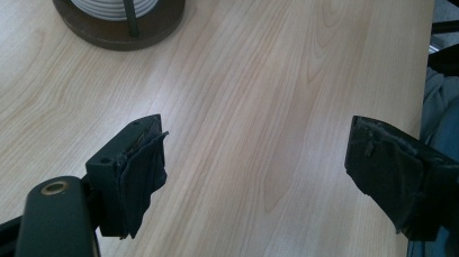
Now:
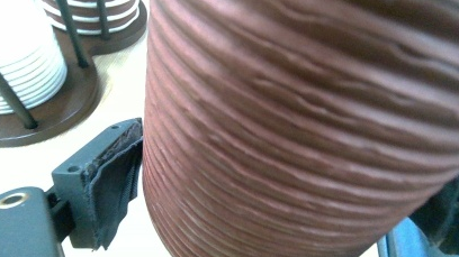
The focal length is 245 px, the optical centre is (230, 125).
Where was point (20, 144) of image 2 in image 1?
[124, 49]
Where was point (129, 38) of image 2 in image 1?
out of view
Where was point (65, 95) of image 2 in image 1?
[159, 12]
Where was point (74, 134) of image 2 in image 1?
[164, 48]
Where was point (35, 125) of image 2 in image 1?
[137, 34]
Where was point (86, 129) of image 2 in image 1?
[173, 46]
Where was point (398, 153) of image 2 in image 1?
out of view
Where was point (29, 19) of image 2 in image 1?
out of view
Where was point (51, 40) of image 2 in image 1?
out of view
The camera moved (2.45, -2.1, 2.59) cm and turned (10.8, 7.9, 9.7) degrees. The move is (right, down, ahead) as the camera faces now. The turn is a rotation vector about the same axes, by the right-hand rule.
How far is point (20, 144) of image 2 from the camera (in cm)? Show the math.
In image 1: (124, 49)
Lens distortion: small
Without the rotation = (124, 49) rotated by (-10.8, -7.9, -9.7) degrees = (78, 116)
Shift in x = 78 - 20 = 58 px
Pixels from centre = 78 - 230 = -152 px
Depth = (focal length * move right - pixels from centre * move ahead) / shift = (245 * 2.45 - (-152) * 2.59) / 58 = (600.25 - (-393.68)) / 58 = 993.93 / 58 = 17.1 cm
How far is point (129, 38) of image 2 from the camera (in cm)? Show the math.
In image 1: out of view, so can't triangulate
Depth ≈ 23.8 cm
